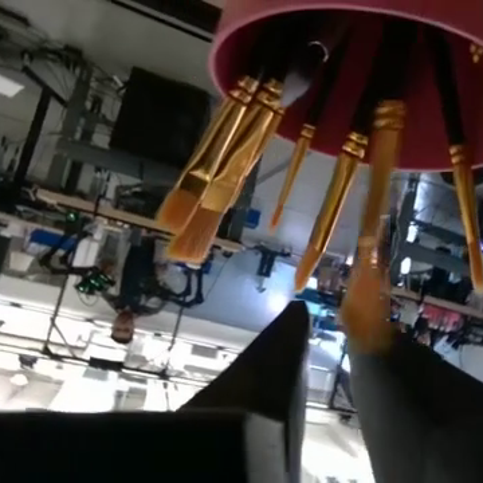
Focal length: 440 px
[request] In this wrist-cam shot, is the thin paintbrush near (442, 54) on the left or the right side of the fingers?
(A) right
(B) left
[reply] A
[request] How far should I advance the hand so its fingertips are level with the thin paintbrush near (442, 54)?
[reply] 2.3 cm
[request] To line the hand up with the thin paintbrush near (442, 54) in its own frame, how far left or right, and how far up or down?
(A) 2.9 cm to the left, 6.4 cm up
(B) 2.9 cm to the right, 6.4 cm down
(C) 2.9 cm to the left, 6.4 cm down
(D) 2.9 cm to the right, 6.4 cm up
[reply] D
